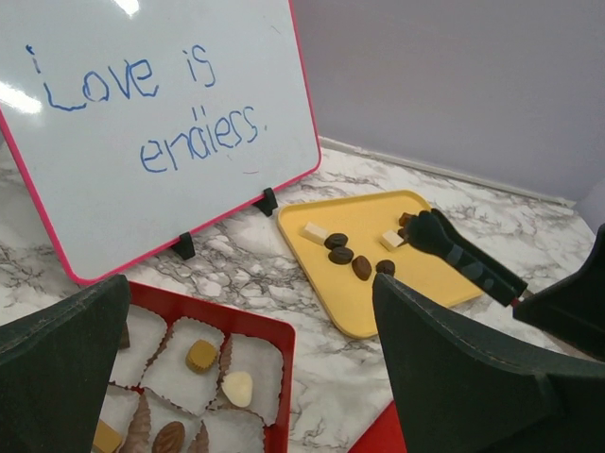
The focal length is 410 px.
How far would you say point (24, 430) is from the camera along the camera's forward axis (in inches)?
3.09

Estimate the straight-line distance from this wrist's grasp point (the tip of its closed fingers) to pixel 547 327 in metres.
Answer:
0.29

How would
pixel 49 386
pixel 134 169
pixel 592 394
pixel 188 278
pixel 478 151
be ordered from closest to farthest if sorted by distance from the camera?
pixel 592 394
pixel 49 386
pixel 134 169
pixel 188 278
pixel 478 151

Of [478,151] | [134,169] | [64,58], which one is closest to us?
[64,58]

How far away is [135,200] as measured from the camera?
1.417 feet

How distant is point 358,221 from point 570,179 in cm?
59.1

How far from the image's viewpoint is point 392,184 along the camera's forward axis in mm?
770

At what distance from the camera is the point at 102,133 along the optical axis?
0.40 m

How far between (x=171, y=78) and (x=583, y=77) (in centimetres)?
71.4

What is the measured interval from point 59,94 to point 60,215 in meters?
0.11

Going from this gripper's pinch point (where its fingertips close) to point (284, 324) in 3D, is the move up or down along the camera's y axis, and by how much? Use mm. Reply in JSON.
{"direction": "down", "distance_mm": 78}

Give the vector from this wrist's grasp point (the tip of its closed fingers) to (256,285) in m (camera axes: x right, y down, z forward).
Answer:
(-0.038, 0.053, 0.359)

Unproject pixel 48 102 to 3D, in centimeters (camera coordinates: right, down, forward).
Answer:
(-23.6, -11.6, 36.1)

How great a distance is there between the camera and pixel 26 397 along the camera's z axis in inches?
3.13

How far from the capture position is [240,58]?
0.53 m

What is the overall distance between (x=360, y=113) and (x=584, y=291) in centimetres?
53.6

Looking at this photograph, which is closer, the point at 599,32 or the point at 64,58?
the point at 64,58

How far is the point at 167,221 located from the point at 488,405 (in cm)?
43.3

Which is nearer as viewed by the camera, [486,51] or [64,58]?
[64,58]

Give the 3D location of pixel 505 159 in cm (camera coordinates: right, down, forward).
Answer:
(42.0, -14.1, 88.7)

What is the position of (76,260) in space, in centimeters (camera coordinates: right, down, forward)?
(-22.6, 3.4, 38.9)

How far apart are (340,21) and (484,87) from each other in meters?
0.29

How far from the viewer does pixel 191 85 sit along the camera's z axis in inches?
18.69

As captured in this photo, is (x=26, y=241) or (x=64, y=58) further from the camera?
(x=26, y=241)

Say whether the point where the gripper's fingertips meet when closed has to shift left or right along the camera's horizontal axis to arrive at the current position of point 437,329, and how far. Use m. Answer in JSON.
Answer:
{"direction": "right", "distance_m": 0.051}

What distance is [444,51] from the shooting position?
694mm

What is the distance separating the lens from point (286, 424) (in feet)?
1.15
